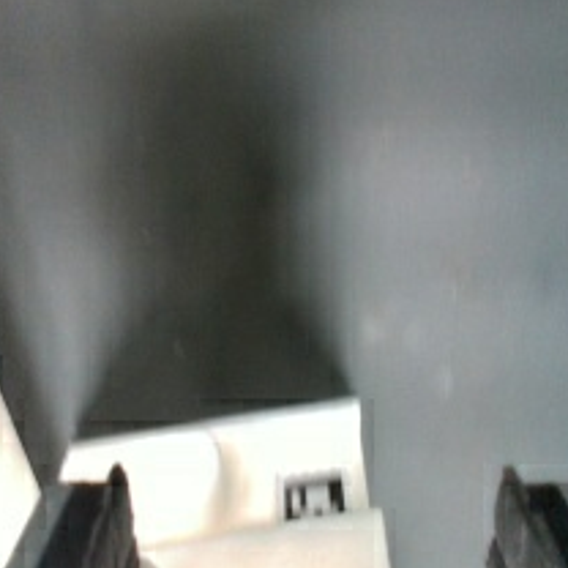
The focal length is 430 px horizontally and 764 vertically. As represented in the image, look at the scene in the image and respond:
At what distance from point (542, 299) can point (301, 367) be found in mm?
87

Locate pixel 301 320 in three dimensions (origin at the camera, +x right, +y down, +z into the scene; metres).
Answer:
(0.006, 0.007, 0.153)

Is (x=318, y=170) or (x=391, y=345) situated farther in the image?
(x=391, y=345)

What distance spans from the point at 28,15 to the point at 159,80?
0.036 metres

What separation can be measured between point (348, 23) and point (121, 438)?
4.72 inches

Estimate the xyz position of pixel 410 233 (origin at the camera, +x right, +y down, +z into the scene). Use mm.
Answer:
(42, -9, 143)

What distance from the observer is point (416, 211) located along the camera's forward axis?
14.0cm

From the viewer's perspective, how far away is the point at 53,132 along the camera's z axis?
0.427ft

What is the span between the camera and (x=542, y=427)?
6.79 inches

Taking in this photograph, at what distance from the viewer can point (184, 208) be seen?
0.456 feet

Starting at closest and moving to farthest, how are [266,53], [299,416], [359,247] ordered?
[266,53] → [359,247] → [299,416]

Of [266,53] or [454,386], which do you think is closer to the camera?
[266,53]

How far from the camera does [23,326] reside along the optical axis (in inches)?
6.00

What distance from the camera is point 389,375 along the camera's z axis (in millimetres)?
162

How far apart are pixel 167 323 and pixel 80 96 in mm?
50

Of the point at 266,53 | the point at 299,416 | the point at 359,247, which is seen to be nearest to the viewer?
the point at 266,53

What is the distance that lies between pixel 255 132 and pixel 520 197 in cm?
8.7

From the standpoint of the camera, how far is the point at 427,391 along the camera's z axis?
0.165 m

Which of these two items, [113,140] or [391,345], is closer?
[113,140]

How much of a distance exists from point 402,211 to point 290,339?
0.047m

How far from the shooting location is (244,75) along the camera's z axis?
126 millimetres

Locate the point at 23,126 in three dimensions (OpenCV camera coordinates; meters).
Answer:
(-0.077, -0.026, 0.130)

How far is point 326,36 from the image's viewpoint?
0.122m
